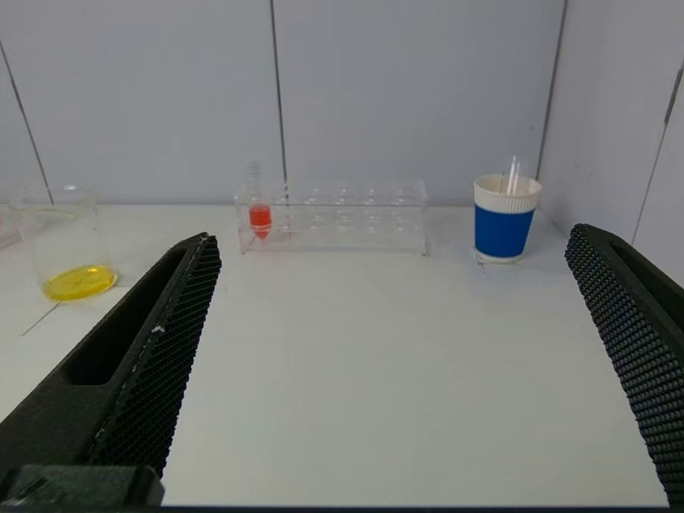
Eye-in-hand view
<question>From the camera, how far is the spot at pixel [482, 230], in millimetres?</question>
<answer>~546 mm</answer>
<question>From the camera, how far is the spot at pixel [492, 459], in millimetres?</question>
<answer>~305 mm</answer>
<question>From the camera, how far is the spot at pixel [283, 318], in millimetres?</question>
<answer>~461 mm</answer>
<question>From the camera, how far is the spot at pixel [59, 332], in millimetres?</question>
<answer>~449 mm</answer>
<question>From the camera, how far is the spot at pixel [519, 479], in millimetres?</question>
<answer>~291 mm</answer>
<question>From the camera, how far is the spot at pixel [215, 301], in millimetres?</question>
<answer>~493 mm</answer>
